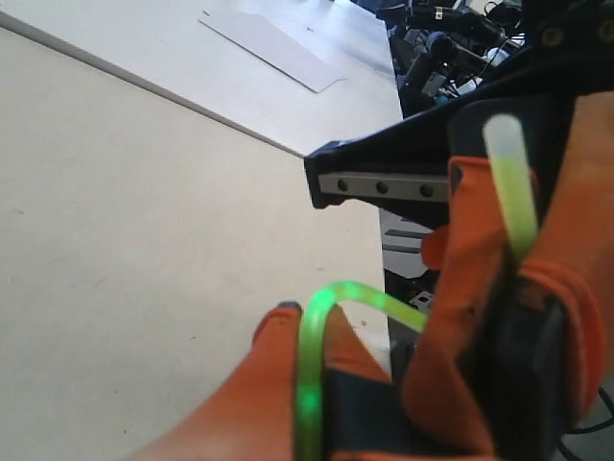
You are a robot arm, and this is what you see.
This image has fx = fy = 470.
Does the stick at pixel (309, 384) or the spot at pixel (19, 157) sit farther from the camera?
The spot at pixel (19, 157), I'd say.
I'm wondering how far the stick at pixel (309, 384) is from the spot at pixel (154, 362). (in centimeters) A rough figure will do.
They're about 30 centimeters apart.
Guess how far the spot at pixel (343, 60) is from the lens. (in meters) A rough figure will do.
It's roughly 1.00 meters from the lens.
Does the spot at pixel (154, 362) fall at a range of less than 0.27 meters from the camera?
No.
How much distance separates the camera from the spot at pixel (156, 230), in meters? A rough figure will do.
About 0.44 meters.
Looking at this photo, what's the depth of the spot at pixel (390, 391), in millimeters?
Close to 77 millimeters.
